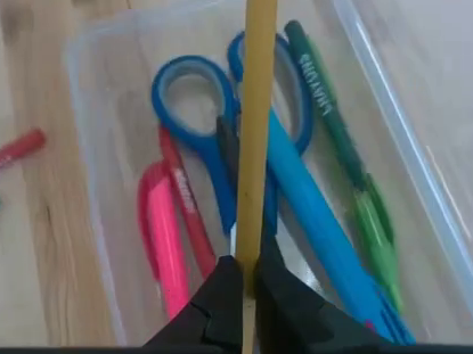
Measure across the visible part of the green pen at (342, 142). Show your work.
Real size ≈ 14.2 cm
Edges: (297, 22), (402, 300)
Apparent size = √((402 − 297)² + (300 − 22)²) = 297 px
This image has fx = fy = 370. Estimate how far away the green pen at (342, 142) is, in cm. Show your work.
Depth = focal length × real size ÷ apparent size = 370 × 14.2 ÷ 297 = 17.7 cm
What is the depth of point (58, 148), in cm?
19.4
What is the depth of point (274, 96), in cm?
18.7
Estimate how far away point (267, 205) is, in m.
0.165
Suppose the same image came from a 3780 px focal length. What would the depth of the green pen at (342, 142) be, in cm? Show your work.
Depth = focal length × real size ÷ apparent size = 3780 × 14.2 ÷ 297 = 180.7 cm
